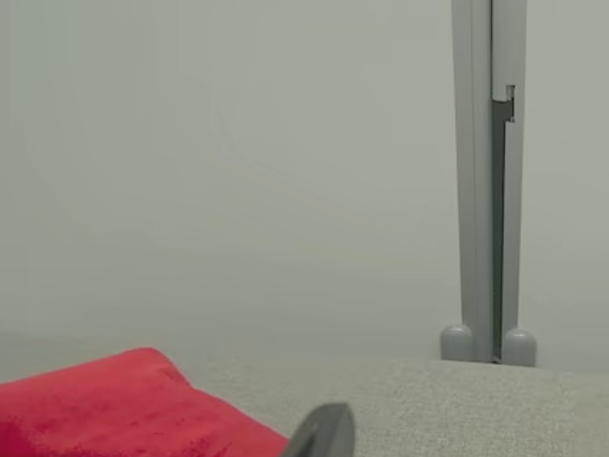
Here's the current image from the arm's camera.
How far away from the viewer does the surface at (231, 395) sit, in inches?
Depth: 17.6 in.
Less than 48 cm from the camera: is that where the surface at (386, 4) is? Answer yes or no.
no
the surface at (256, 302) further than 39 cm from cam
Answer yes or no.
yes
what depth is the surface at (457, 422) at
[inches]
Its depth is about 15.0 in.
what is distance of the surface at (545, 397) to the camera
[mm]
Approximately 400 mm.
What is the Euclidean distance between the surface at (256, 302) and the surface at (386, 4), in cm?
Around 37.1 cm, point to point.
